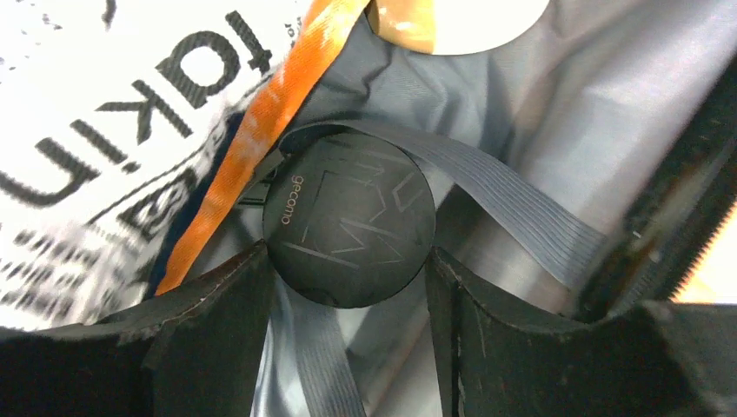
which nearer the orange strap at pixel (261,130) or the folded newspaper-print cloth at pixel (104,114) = folded newspaper-print cloth
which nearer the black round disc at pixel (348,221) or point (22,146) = point (22,146)
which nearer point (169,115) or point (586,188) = point (169,115)
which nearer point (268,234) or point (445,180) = point (268,234)
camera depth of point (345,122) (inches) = 6
